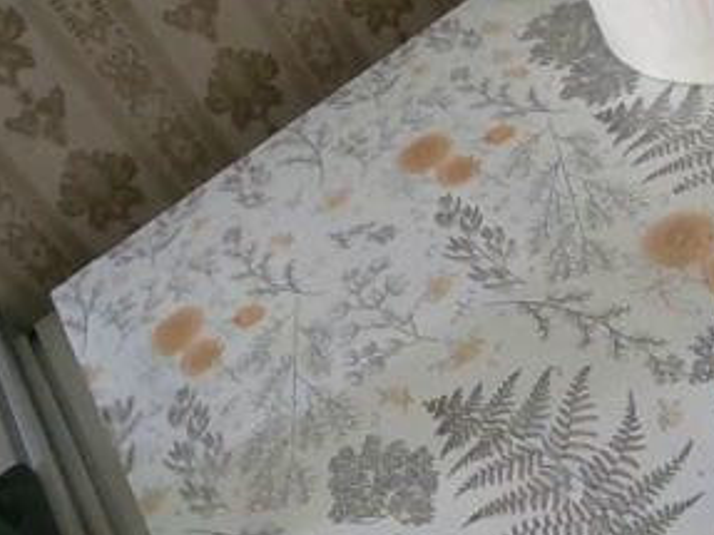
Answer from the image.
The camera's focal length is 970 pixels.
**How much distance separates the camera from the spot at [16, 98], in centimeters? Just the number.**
74.7

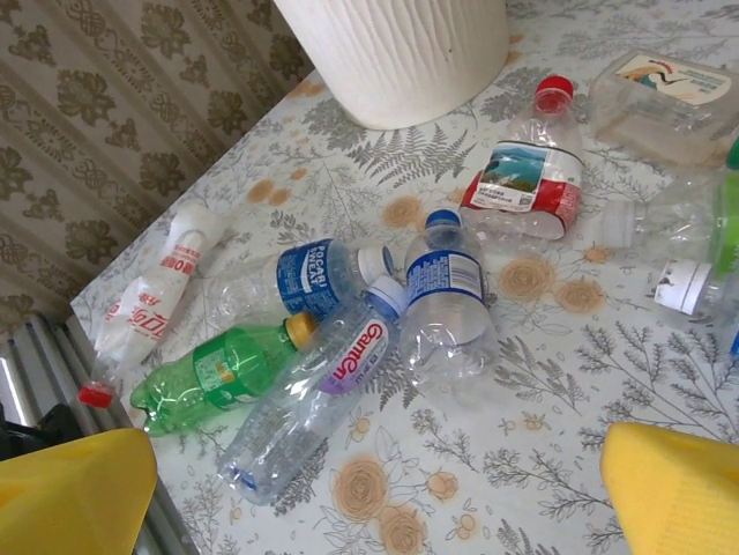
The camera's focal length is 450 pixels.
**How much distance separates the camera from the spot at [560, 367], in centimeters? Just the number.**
29.8

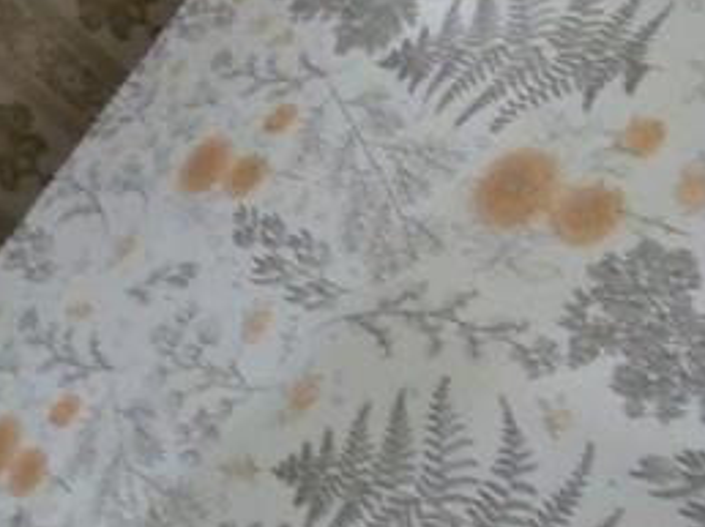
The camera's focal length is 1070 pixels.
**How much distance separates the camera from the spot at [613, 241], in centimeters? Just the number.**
43.3

